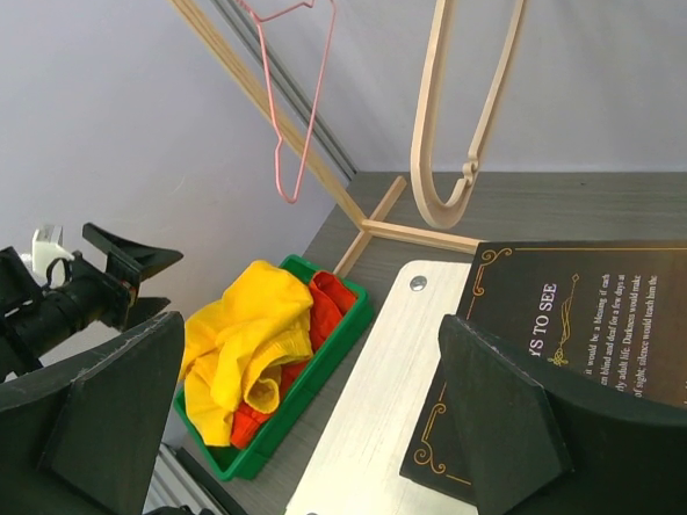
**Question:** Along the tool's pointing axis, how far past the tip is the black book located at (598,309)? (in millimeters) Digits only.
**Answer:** 41

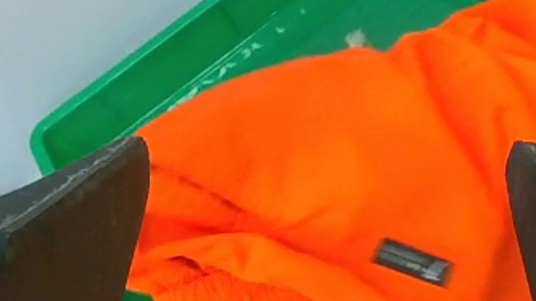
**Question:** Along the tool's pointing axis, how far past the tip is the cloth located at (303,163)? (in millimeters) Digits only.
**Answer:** 101

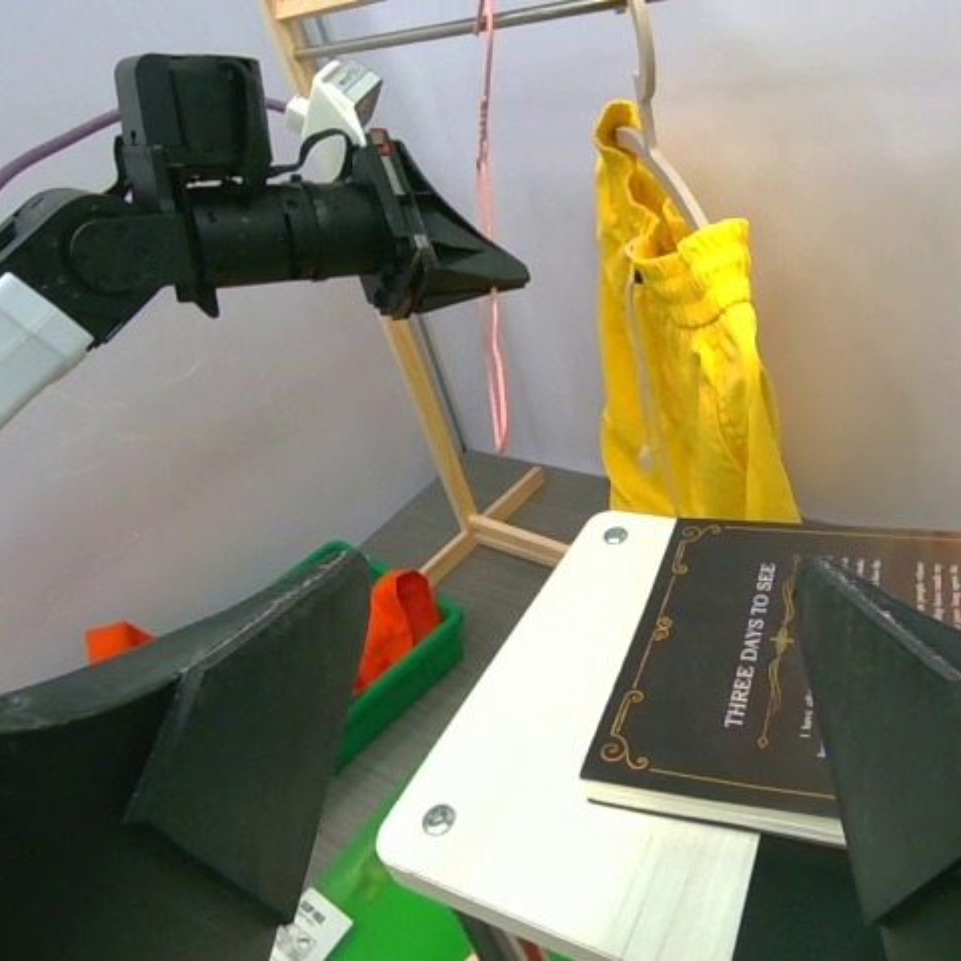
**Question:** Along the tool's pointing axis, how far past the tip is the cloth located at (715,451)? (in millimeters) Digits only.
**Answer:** 241

